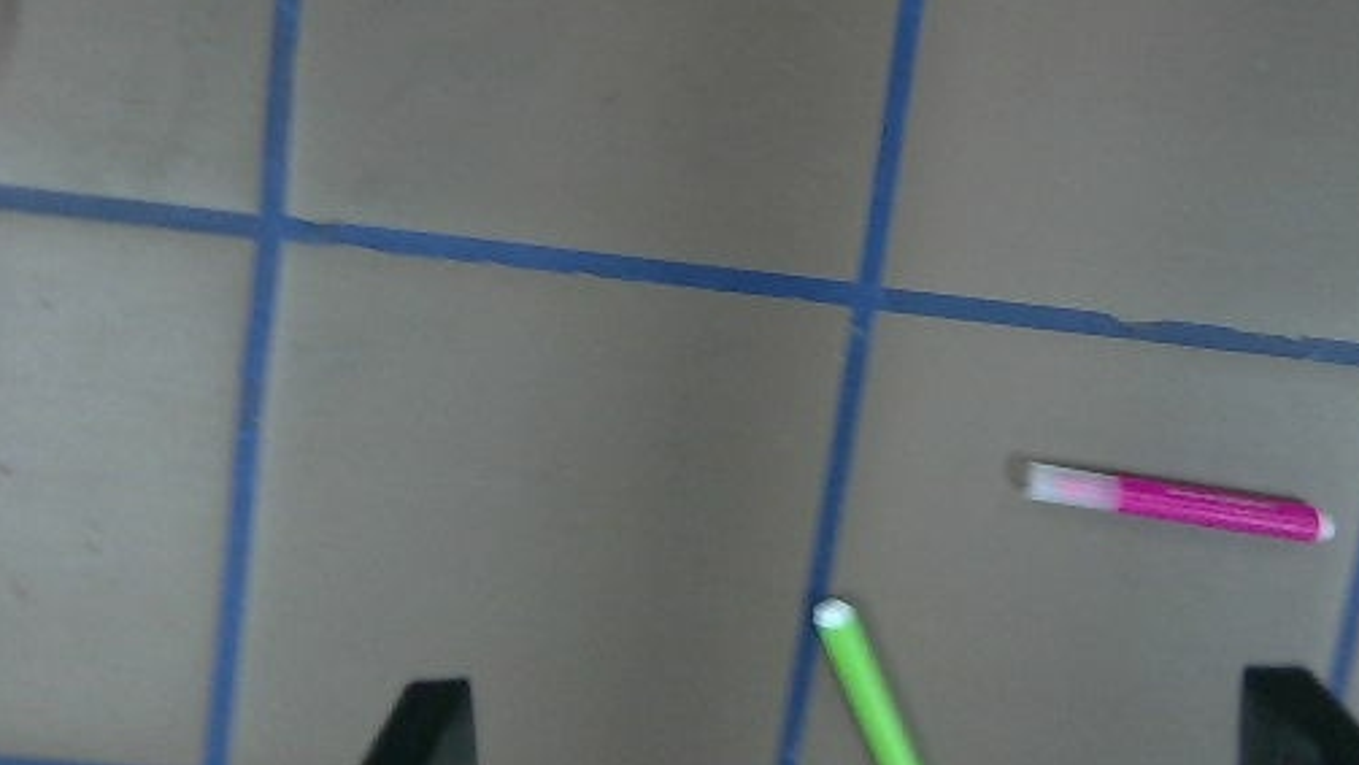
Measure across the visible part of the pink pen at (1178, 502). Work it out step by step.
True span ≈ 13.9 cm
Edge pixels: (1017, 477), (1332, 526)
Apparent span = √((1332 - 1017)² + (526 - 477)²) = 319 px
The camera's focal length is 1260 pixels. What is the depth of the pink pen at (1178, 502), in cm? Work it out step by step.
Distance from the camera = focal length · true span / apparent span = 1260 · 13.9 / 319 = 54.9 cm
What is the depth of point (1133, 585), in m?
0.546
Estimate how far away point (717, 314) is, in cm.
51.3
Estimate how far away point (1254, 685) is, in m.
0.142
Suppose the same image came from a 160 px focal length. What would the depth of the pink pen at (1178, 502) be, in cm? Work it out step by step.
Distance from the camera = focal length · true span / apparent span = 160 · 13.9 / 319 = 7.0 cm
